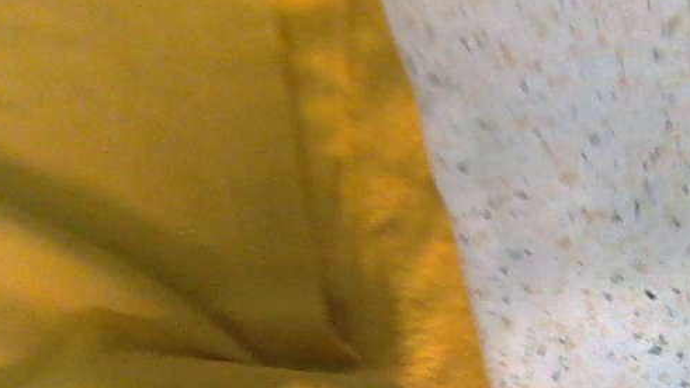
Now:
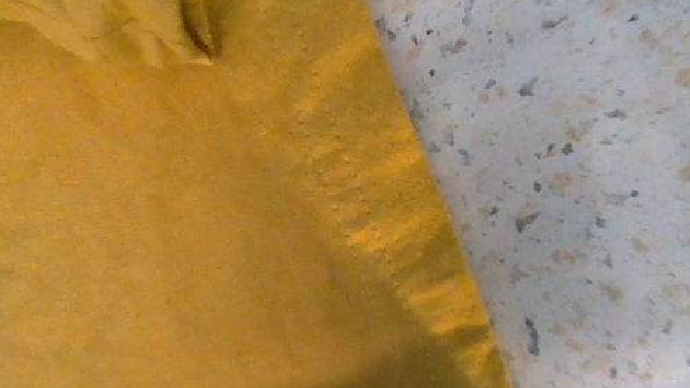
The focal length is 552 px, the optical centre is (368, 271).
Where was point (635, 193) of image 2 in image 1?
[529, 252]
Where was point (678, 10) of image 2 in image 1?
[565, 133]
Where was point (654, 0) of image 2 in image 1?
[551, 123]
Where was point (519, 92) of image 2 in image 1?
[457, 167]
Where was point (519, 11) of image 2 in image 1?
[463, 111]
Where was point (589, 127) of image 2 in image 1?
[503, 201]
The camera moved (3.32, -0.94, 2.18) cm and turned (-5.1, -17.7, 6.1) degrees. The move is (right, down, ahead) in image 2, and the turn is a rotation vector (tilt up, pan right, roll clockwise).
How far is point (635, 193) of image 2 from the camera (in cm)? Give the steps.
Same point in image 1: (529, 252)
Lens distortion: small
Without the rotation = (529, 252) rotated by (5.1, 17.7, -6.1) degrees = (736, 165)
Disparity in x = 736 - 635 = 101 px
Pixels from centre = 736 - 368 = 368 px
Depth = (focal length * move right - pixels from centre * move ahead) / disparity = (552 * 3.32 - 368 * 2.18) / 101 = (1832.64 - 802.24) / 101 = 1030.4 / 101 = 10.2 cm
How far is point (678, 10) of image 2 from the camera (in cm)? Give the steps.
Same point in image 1: (565, 133)
Lens distortion: small
Without the rotation = (565, 133) rotated by (5.1, 17.7, -6.1) degrees = (776, 13)
Disparity in x = 776 - 678 = 98 px
Pixels from centre = 776 - 368 = 408 px
Depth = (focal length * move right - pixels from centre * move ahead) / disparity = (552 * 3.32 - 408 * 2.18) / 98 = (1832.64 - 889.44) / 98 = 943.2 / 98 = 9.6 cm
